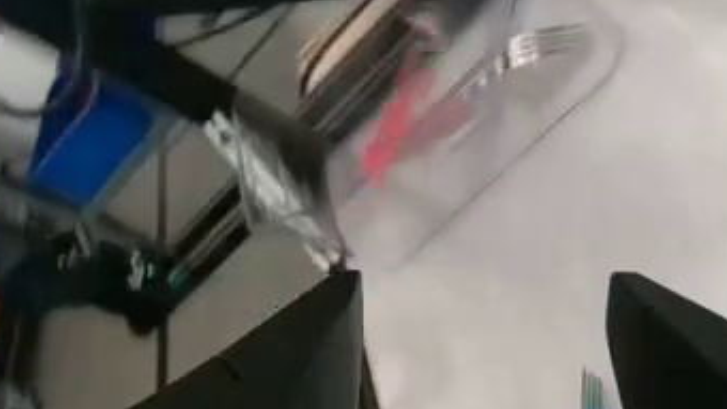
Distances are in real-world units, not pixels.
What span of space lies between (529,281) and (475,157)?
11.0 centimetres

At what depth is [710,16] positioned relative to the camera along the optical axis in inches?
14.94

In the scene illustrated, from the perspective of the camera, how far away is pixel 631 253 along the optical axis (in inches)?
14.18

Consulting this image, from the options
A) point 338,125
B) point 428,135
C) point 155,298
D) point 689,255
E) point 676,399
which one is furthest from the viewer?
point 155,298

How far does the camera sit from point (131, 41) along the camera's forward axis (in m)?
0.519

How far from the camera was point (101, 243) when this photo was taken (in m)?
0.723

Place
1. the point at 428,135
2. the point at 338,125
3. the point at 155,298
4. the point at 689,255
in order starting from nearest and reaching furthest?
the point at 689,255 → the point at 428,135 → the point at 338,125 → the point at 155,298

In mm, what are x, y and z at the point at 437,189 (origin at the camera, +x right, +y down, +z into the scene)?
(54, -11, 497)

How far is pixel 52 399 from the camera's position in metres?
3.049

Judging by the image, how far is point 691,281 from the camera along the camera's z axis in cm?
33.0

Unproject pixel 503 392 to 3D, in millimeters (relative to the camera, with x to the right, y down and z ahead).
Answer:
(79, 106, 388)

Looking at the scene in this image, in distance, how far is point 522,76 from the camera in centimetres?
47.6

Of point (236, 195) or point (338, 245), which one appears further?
point (236, 195)

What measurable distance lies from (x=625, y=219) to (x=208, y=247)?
1.472 feet

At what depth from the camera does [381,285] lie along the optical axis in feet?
1.647

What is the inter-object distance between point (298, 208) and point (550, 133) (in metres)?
0.211

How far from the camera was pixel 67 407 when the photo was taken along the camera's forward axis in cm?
290.1

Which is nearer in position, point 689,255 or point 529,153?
point 689,255

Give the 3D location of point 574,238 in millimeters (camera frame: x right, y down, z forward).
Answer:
(121, 20, 391)

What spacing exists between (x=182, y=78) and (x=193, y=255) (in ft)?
0.759

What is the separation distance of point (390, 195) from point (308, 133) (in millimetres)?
129

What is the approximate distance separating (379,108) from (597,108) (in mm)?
221

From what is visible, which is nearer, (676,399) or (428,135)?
(676,399)
